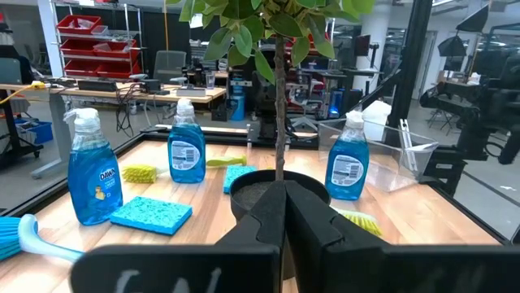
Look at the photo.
Relative to the photo, should the blue bottle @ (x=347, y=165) be pushed down or up so it arrives at the sponge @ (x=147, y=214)? Answer: down
Considering only width, is the blue bottle narrow enough to pass between fingers opened to 11 centimeters? Return a boolean. Answer: true
To bring the blue bottle to the sponge, should the robot move it toward the left or the right side of the image? Answer: left
